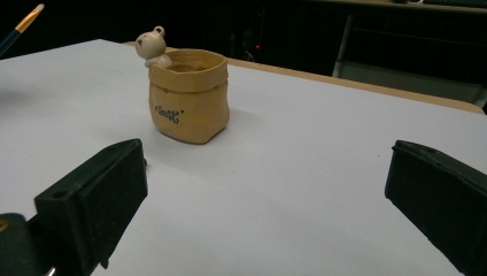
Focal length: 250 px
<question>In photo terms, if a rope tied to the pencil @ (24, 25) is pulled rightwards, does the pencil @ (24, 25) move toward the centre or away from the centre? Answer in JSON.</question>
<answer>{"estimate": "toward the centre"}</answer>
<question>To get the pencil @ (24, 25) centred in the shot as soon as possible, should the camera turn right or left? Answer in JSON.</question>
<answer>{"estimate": "left"}</answer>
